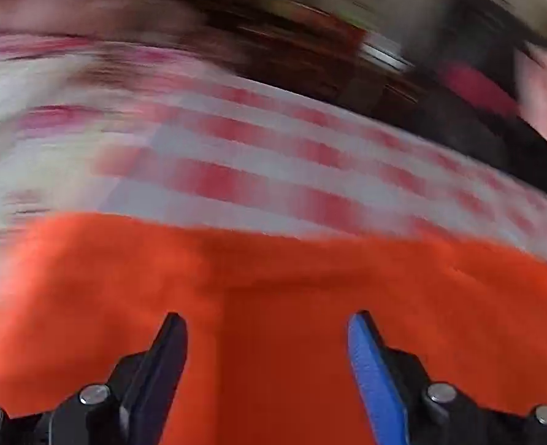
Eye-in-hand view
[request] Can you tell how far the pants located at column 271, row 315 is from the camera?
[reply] 0.24 m.
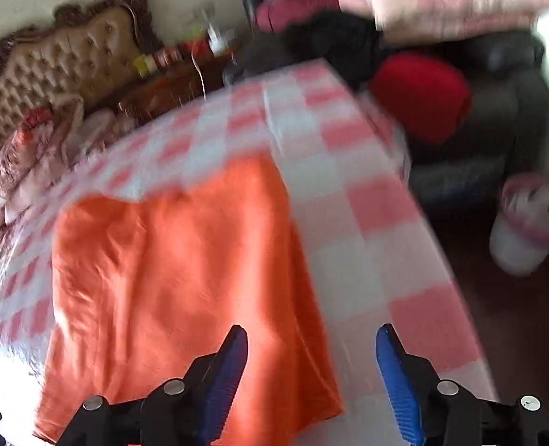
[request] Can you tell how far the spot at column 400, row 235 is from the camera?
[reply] 0.19 m.
